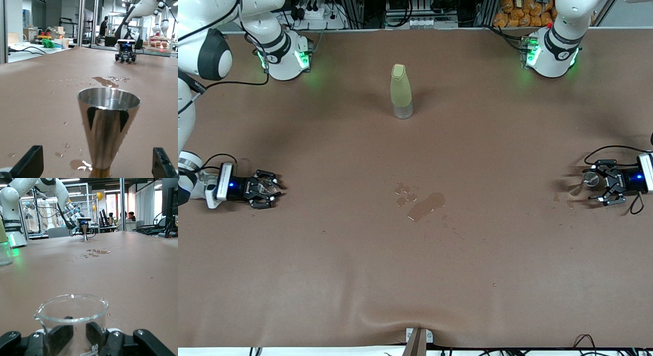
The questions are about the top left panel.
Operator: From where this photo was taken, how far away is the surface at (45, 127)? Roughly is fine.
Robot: 34 centimeters, roughly.
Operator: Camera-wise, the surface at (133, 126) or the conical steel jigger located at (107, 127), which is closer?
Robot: The conical steel jigger located at (107, 127), by the look of it.
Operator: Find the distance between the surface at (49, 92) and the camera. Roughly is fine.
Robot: It's roughly 52 centimeters from the lens.
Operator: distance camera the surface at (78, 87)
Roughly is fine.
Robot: It's 58 centimeters away.
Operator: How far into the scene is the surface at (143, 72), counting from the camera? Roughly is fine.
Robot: The depth is 90 centimeters.
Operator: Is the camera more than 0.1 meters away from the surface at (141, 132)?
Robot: yes
